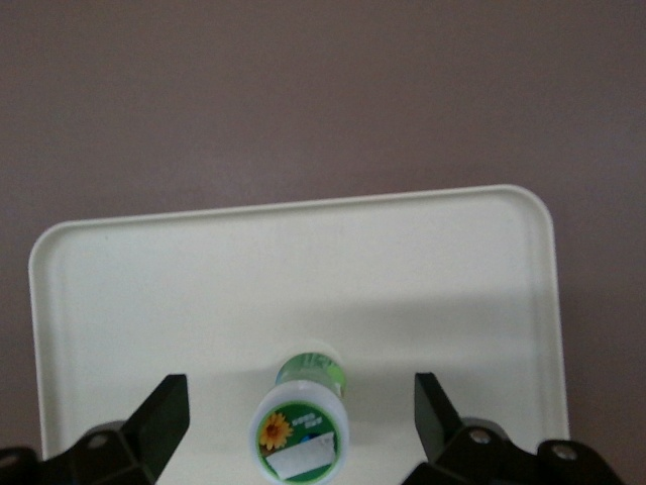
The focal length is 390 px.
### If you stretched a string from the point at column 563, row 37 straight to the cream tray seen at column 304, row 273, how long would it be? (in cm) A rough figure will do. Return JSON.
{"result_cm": 26}

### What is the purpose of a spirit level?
A spirit level is used to check whether a surface is perfectly horizontal or vertical.

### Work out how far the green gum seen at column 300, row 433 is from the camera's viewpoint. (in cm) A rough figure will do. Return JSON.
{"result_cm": 21}

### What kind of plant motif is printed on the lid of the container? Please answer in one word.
Flower

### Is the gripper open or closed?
The gripper is open.

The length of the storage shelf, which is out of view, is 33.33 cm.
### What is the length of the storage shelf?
It is 33.33 cm.

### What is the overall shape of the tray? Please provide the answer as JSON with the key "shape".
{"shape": "rectangle with rounded corners"}

